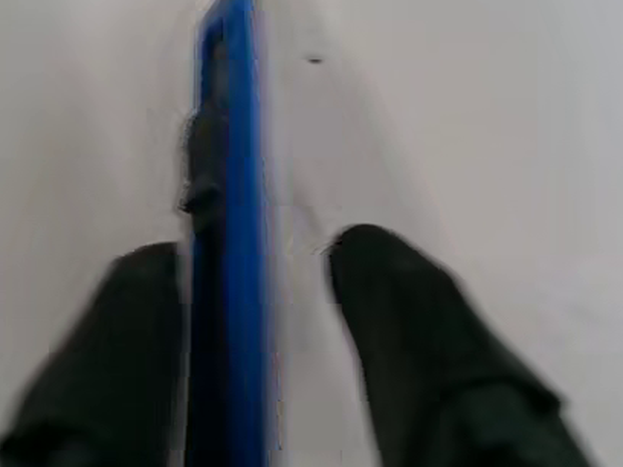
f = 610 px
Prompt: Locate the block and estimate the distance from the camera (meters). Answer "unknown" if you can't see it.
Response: unknown

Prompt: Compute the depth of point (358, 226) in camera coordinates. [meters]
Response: 0.096

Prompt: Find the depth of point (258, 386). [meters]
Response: 0.079

